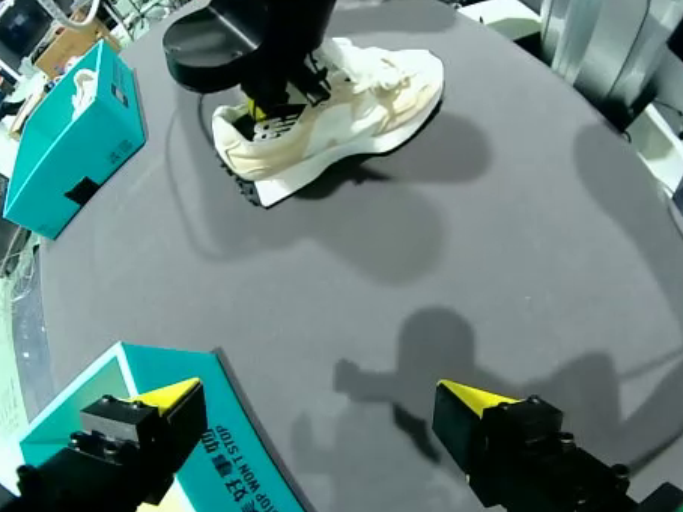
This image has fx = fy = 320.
Estimate depth: the spot at (295, 511). Answer: 23.5 cm.
Estimate depth: the spot at (405, 500). Answer: 23.9 cm.
Compute the depth of the spot at (378, 366) in camera coordinates. Answer: 28.8 cm.
Given the spot at (426, 431) and the spot at (77, 351), return the one closer to the camera. Answer: The spot at (426, 431).
Distance, the spot at (265, 258) to the spot at (605, 237)? Answer: 39.8 cm.
what depth is the spot at (265, 258) at Answer: 34.5 cm.
